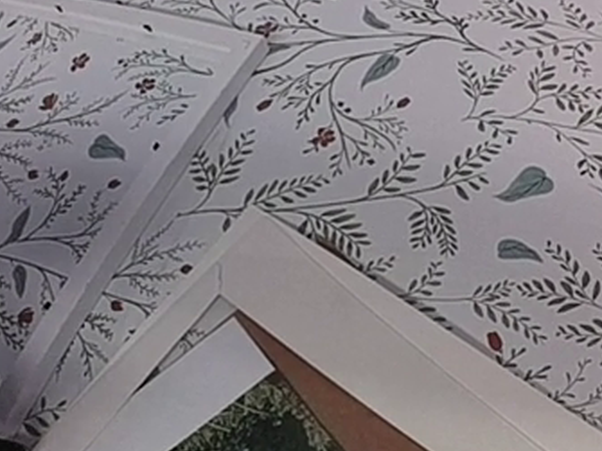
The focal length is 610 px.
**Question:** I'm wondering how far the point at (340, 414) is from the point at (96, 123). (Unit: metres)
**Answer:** 0.254

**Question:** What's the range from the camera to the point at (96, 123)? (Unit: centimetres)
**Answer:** 39.6

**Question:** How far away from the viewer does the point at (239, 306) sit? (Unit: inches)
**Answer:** 12.1

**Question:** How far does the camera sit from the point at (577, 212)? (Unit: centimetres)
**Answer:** 29.2

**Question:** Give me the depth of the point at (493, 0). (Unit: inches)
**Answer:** 14.8

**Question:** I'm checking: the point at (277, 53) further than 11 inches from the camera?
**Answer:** Yes

